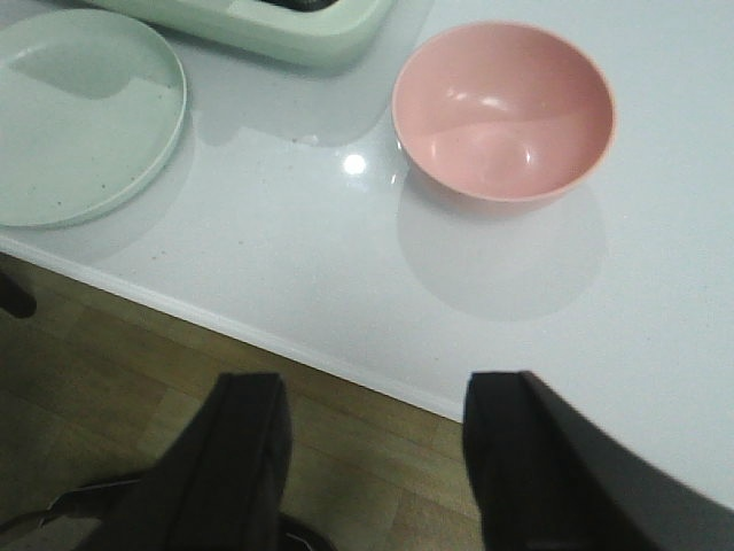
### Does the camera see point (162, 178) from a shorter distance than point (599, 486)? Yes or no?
No

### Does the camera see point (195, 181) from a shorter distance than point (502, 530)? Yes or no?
No

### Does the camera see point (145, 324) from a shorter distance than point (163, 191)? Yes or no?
No

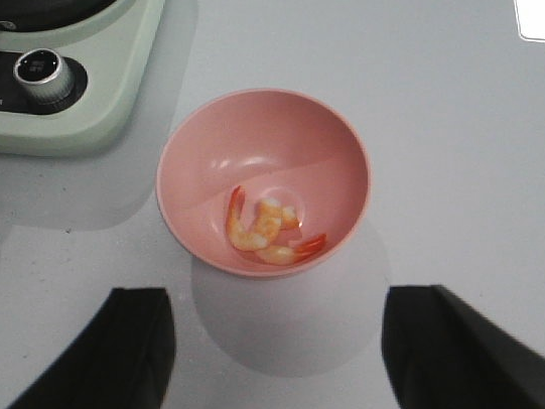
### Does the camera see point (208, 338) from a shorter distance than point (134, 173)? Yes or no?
Yes

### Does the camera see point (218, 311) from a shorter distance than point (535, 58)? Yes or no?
Yes

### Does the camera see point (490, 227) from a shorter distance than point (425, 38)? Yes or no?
Yes

